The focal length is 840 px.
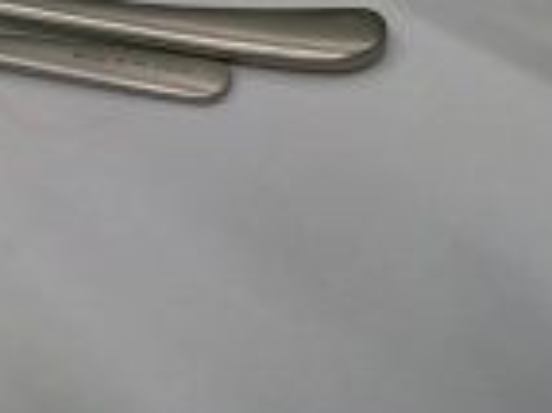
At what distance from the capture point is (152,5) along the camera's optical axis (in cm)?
20.6

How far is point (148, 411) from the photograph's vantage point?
0.151 metres

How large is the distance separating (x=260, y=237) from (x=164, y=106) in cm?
4.3

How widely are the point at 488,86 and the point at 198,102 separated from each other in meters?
0.063

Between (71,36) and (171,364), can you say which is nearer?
(171,364)

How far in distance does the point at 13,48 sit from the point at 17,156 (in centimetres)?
3.4

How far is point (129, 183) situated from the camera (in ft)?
0.592

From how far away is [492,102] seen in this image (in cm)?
19.1

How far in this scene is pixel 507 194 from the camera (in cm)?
17.7

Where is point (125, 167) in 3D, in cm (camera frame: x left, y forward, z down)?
(3.3, 18.3, -0.8)

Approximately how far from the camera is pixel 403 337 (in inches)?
6.24

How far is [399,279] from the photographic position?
0.543 feet

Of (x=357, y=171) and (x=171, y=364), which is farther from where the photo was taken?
(x=357, y=171)

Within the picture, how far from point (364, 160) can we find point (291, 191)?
0.017 meters

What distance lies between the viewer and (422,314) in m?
0.161

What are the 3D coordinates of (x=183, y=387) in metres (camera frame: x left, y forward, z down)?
(0.017, 0.153, 0.033)

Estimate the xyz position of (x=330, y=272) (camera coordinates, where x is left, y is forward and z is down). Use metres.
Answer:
(-0.010, 0.167, 0.013)

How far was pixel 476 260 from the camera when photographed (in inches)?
6.62

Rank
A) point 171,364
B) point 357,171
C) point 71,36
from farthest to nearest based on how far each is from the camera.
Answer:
point 71,36 > point 357,171 > point 171,364

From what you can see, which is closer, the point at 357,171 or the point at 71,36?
the point at 357,171

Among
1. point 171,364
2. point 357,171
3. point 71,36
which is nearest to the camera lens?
point 171,364
